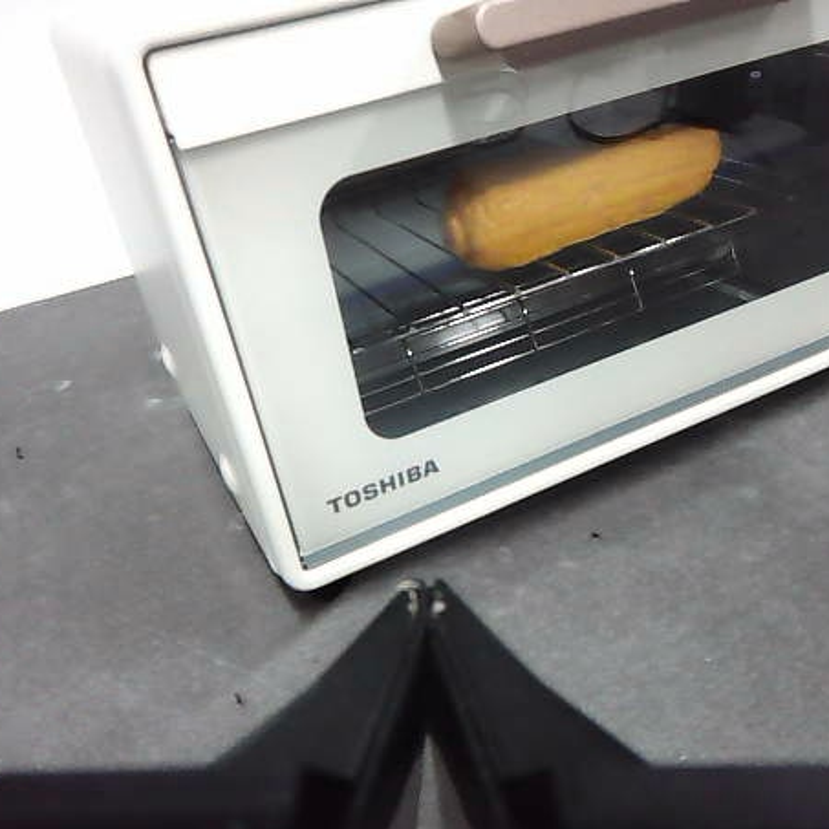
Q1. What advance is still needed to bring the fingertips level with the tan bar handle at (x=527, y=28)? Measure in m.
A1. About 0.121m

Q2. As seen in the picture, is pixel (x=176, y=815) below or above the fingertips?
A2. Below

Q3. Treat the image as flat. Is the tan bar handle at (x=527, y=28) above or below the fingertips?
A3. Above

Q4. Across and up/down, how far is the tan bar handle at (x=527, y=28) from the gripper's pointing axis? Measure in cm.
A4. Right: 2.4cm; up: 9.4cm

